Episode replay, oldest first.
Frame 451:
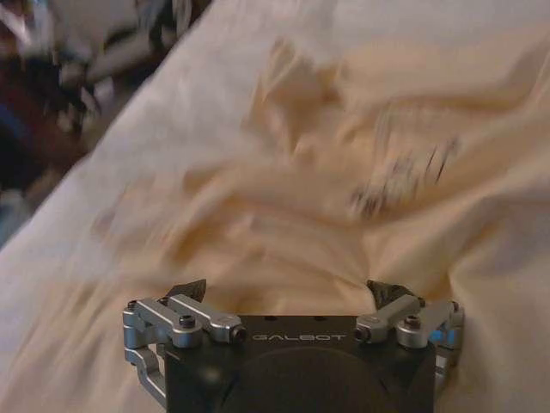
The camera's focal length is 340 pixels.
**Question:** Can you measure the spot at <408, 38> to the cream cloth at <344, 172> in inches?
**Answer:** 10

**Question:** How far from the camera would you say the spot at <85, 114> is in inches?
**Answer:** 128

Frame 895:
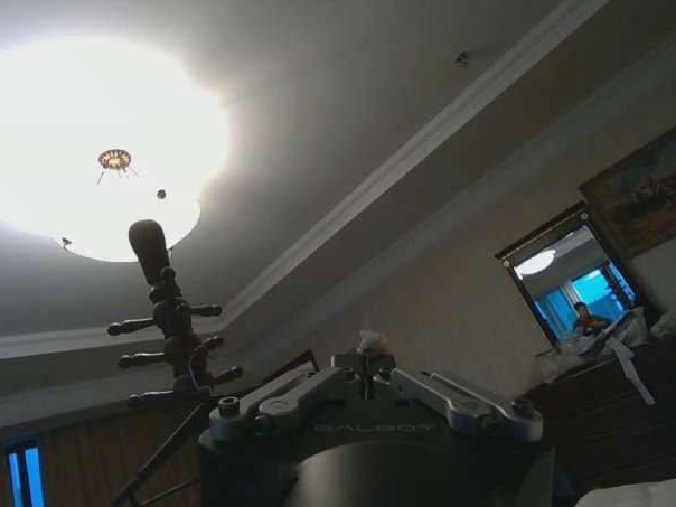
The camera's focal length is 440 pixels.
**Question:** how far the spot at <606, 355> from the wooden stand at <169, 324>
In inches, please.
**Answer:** 106

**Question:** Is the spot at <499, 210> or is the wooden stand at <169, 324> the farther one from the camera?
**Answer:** spot at <499, 210>

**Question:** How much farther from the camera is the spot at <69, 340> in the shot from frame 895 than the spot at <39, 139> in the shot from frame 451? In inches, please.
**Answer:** 107

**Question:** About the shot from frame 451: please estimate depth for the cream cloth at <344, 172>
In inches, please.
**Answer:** 12

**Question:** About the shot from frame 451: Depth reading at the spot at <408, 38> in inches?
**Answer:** 17

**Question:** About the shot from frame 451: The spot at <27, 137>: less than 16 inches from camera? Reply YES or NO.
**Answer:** NO

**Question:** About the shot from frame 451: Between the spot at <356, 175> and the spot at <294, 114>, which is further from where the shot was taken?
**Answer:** spot at <294, 114>

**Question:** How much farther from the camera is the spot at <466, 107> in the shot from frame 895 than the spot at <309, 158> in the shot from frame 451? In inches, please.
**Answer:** 95

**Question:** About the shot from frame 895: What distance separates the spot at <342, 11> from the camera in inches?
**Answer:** 73

